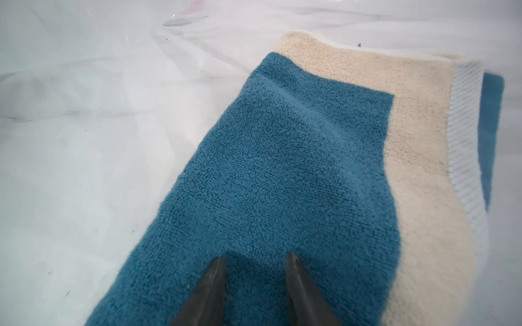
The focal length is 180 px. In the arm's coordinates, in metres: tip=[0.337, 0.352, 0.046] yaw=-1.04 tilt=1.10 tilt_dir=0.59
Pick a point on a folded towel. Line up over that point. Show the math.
Folded towel: at (282, 169)
Where the gripper would land: (257, 267)
Error right in the image ≈ 0.016 m
Error up in the image ≈ 0.052 m
Image right, in the arm's axes = (cos(yaw), sin(yaw)) = (cos(-1.04), sin(-1.04)) = (0.506, -0.862)
Image up, in the arm's axes = (-sin(yaw), cos(yaw)) = (0.862, 0.506)
Move = error right × image right + error up × image up = 0.016 × (0.506, -0.862) + 0.052 × (0.862, 0.506) = (0.053, 0.013) m
New position = tip + move = (0.337, 0.352) + (0.053, 0.013) = (0.390, 0.365) m
Length of the move = √(0.053² + 0.013²) = 0.055 m
Already lined up (within 0.02 m)? 0.055 ≥ 0.02, so no
